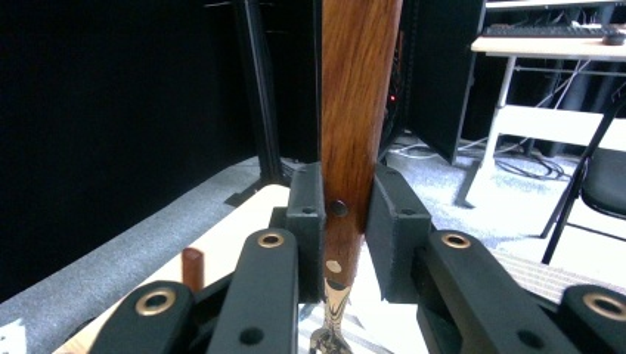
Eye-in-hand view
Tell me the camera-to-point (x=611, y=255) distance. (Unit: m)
Depth: 1.21m.
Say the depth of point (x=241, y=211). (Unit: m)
Close to 0.62m.
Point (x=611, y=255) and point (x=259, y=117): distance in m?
About 1.53m apart.
